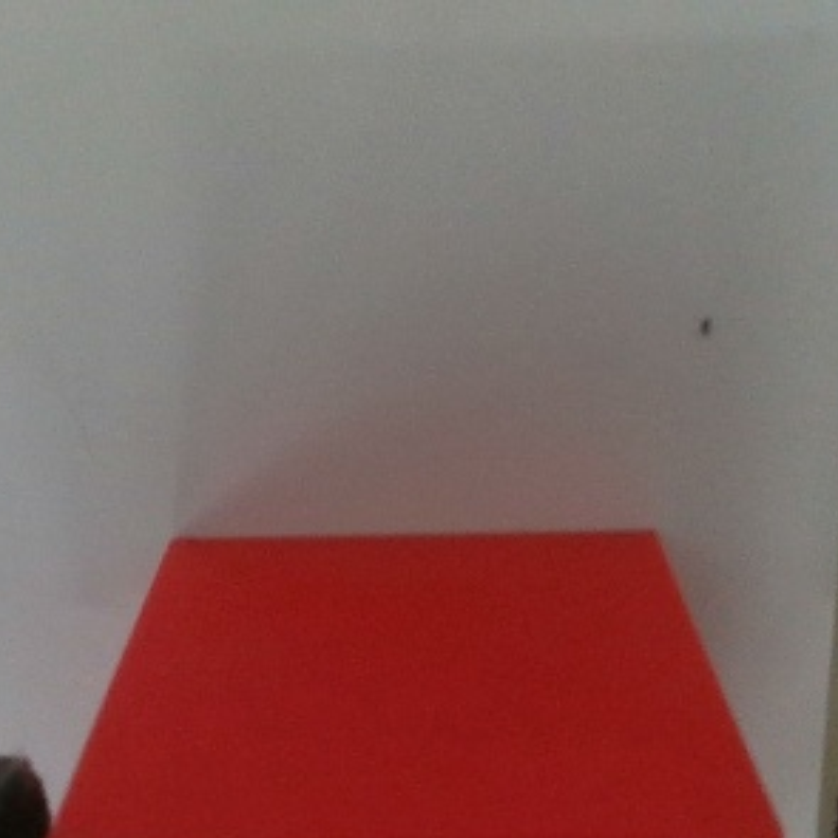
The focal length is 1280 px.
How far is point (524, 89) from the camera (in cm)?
11.8
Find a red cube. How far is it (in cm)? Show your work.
Pixel: (416, 813)
Opposite edges: (74, 779), (753, 776)
Span in pixels = sqrt((753 - 74)^2 + (779 - 776)^2) = 679 px
Real span: about 4.9 cm
Depth = focal length * real span / span in pixels = 1280 * 4.9 / 679 = 9.2 cm
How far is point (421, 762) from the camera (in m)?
0.09
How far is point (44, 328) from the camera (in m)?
0.13
